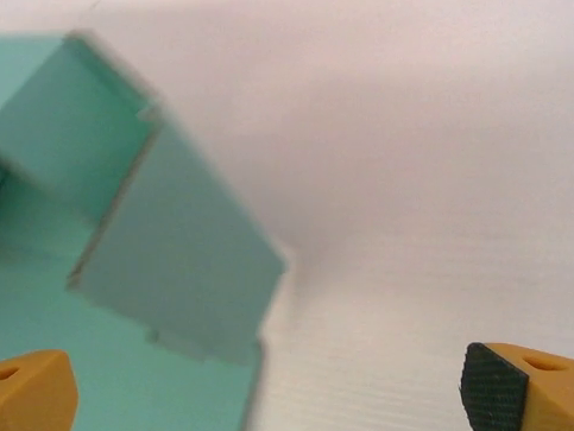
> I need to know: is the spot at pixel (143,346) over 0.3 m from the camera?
No.
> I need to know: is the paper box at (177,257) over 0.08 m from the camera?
Yes.
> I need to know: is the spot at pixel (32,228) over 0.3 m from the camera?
No.
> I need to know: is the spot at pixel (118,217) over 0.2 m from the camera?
No.
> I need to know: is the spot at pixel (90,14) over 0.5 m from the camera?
No.
